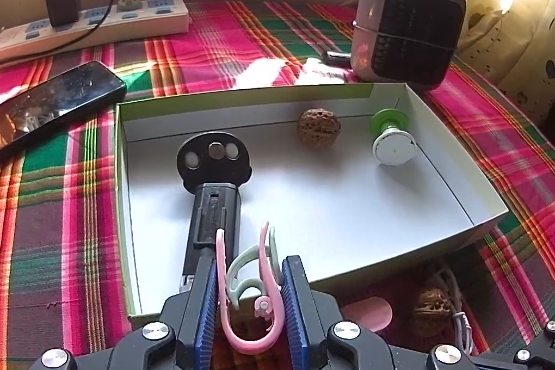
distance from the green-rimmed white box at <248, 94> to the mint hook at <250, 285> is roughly 150 mm
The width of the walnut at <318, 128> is 32 mm.
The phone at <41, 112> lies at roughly 240 mm from the camera.
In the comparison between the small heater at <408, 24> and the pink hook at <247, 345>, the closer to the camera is the pink hook.
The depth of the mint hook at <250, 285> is 128 mm.
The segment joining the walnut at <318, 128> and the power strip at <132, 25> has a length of 260 mm.
